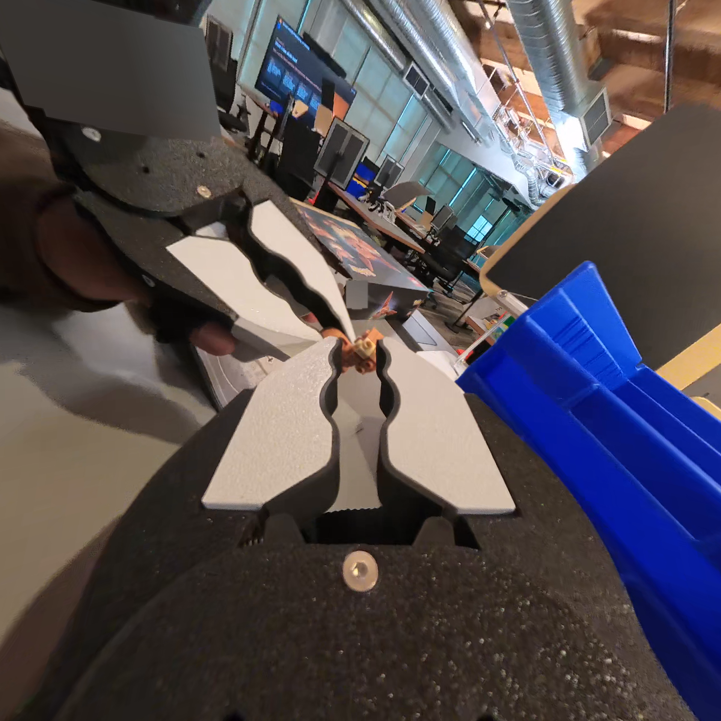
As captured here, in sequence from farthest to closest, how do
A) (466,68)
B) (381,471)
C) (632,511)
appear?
(466,68)
(632,511)
(381,471)

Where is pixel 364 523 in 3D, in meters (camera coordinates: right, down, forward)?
(0.003, 0.123, 0.228)

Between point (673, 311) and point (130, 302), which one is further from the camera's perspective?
point (673, 311)

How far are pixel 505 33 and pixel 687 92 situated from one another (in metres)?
2.354

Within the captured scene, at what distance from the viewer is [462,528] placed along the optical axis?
0.062 m

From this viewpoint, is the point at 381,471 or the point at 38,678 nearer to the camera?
the point at 381,471

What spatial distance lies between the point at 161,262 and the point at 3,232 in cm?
11.8

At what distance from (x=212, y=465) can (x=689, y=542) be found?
19.4 centimetres

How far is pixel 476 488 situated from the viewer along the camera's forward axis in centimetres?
6.8

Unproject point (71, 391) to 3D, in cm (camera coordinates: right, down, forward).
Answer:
(-17.9, 1.9, 18.8)

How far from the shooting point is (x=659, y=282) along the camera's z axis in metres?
0.440

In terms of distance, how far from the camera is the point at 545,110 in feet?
15.623

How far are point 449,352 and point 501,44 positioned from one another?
5327 mm

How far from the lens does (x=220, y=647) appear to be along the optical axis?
42mm

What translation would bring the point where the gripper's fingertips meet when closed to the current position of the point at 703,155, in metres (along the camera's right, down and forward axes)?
(0.531, -0.309, 0.324)

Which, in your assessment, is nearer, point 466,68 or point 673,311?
point 673,311

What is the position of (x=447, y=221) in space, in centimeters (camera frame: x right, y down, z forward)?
(131.8, -210.4, 458.7)

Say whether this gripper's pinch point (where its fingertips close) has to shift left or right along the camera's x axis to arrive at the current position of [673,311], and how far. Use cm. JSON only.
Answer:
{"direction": "right", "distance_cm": 44.2}

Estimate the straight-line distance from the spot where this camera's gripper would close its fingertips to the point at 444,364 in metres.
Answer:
0.458

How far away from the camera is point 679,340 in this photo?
1.370ft

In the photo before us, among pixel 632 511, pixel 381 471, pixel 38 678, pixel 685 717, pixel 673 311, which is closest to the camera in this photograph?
pixel 685 717

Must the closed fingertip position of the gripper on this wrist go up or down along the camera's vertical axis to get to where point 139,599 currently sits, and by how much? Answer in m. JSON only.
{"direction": "down", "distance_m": 0.047}

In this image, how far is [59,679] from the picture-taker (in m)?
0.041

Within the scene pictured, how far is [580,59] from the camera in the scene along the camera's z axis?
2.889 m

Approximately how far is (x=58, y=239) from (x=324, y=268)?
137mm

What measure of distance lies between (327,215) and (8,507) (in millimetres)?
604

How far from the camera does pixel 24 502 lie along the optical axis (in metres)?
0.141
